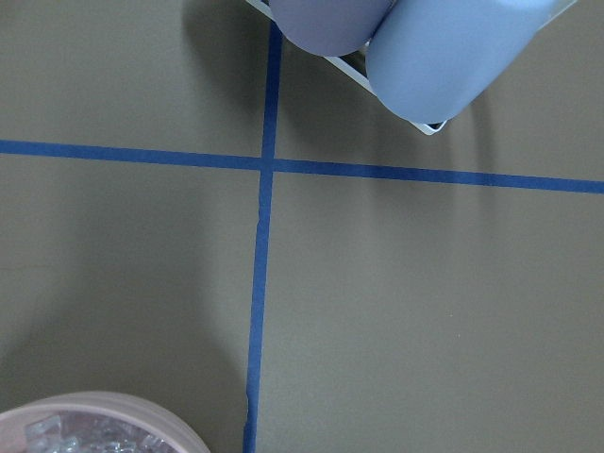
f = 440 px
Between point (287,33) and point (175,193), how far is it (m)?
That's roughly 0.146 m.
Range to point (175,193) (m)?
Around 0.340 m.
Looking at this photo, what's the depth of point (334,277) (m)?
About 0.348 m from the camera.
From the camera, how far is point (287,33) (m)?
Depth: 0.280 m.
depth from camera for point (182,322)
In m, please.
I'd estimate 0.341 m.
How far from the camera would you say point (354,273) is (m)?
The depth is 0.350 m.
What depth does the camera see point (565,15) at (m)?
Estimated at 0.359 m.
